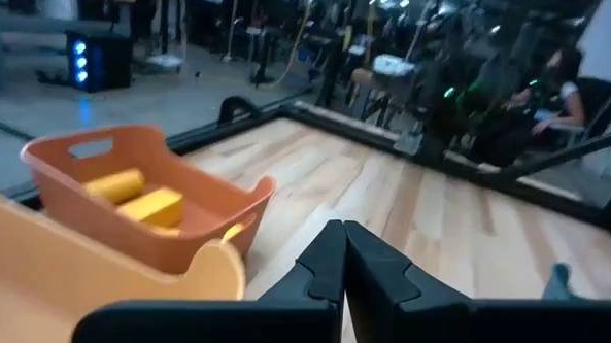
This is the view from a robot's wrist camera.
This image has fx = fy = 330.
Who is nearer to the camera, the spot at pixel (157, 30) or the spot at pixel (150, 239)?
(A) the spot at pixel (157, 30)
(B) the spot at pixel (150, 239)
(B)
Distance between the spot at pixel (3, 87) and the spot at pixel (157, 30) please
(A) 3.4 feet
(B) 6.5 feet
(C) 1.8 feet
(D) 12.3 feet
(B)
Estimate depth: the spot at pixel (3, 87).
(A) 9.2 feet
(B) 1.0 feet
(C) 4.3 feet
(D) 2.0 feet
(A)
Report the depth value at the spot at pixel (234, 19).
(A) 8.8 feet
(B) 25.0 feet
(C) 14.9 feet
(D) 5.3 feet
(C)
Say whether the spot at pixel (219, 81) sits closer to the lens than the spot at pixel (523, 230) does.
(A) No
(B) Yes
(A)
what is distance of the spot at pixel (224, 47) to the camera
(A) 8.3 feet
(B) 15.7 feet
(B)
